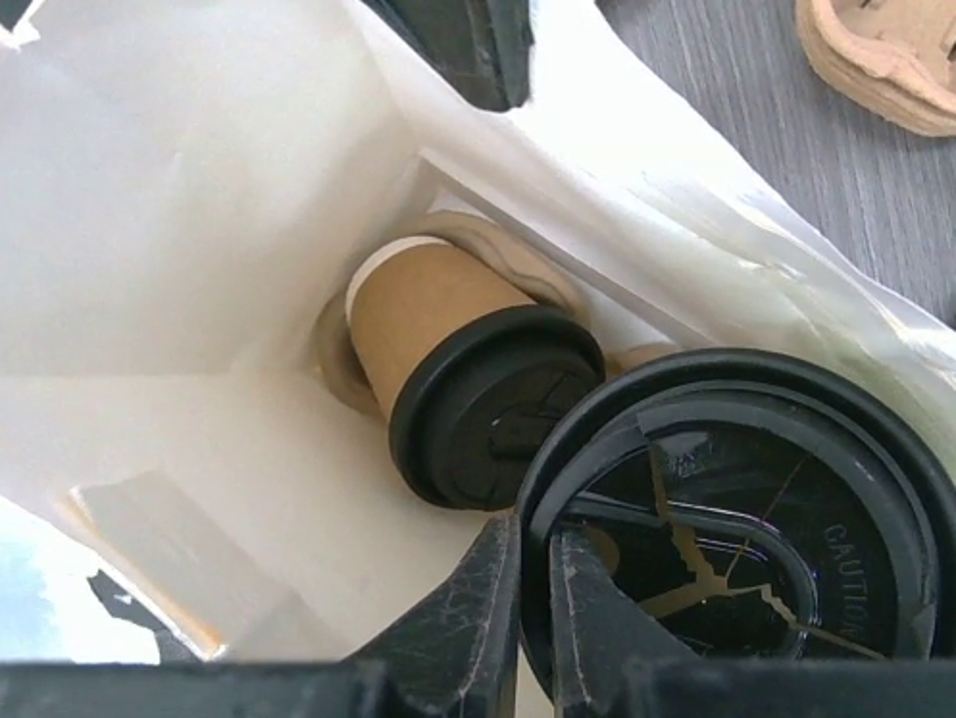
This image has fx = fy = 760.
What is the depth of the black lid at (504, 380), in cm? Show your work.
Physical size ≈ 8.3 cm
Endpoints: (420, 496), (555, 311)
Apparent size = √((555 - 420)² + (496 - 311)²) = 229 px
Distance from the camera = focal length × physical size / apparent size = 760 × 8.3 / 229 = 27.5 cm
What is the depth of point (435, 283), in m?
0.284
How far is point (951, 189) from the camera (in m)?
0.359
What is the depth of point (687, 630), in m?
0.146
